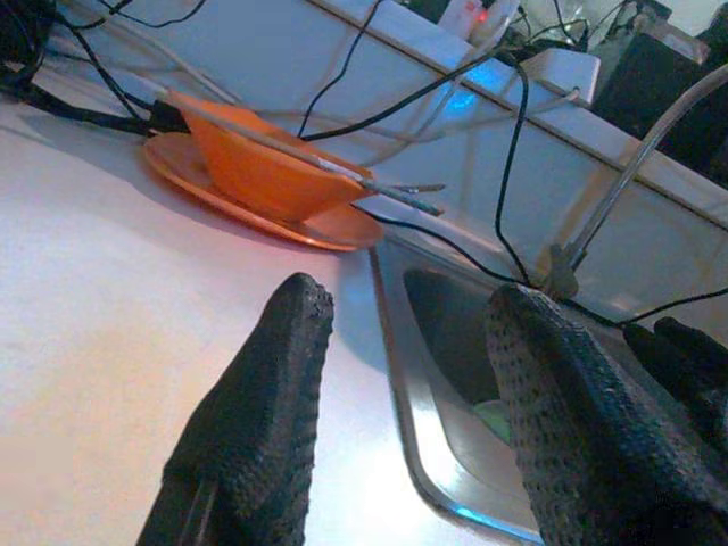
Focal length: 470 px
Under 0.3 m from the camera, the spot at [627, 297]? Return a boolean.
false
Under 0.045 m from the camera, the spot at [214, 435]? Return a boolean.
false
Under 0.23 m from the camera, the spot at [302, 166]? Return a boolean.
false
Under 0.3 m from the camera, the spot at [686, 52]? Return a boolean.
false
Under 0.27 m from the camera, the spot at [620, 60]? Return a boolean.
false
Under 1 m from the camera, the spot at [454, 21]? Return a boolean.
true
